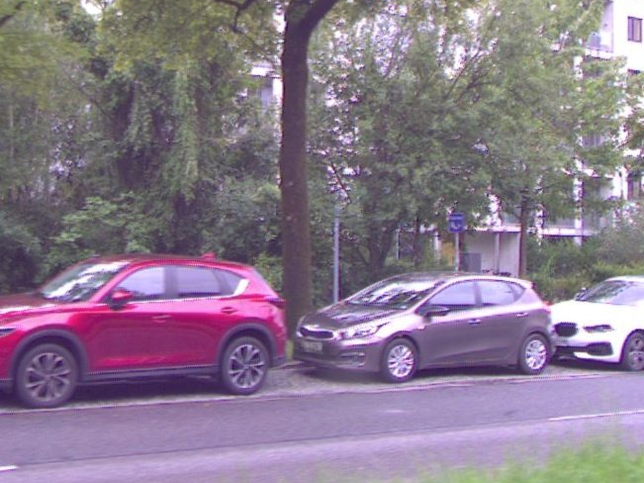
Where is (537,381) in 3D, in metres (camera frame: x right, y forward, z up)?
(2.65, 13.00, -1.70)

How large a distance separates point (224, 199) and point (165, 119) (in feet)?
11.3

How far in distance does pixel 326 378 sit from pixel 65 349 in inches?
149

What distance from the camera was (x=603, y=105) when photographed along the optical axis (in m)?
29.7

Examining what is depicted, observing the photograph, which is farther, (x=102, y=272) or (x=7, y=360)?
(x=102, y=272)

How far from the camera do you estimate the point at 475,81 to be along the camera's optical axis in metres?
26.2

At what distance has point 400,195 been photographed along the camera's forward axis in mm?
26821

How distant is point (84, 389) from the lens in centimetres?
1100

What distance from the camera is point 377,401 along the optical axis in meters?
10.7

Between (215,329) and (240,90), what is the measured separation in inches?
675

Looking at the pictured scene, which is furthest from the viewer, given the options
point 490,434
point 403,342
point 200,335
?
point 403,342

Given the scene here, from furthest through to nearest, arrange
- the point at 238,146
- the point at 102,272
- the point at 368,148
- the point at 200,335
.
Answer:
the point at 238,146 → the point at 368,148 → the point at 200,335 → the point at 102,272

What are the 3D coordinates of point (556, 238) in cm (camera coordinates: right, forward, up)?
(1120, 5081, 15)

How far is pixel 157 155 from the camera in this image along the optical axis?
88.7ft

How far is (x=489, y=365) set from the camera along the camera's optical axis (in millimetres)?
14629

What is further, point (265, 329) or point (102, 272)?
point (265, 329)

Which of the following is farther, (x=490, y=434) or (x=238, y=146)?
(x=238, y=146)

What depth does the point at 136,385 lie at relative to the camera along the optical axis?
1141 centimetres

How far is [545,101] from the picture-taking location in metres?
27.2

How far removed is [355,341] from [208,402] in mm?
3843

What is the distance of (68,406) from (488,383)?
5.38 metres

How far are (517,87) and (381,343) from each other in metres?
13.5

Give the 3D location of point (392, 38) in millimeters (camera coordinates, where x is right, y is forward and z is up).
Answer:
(1861, 28167, 5502)
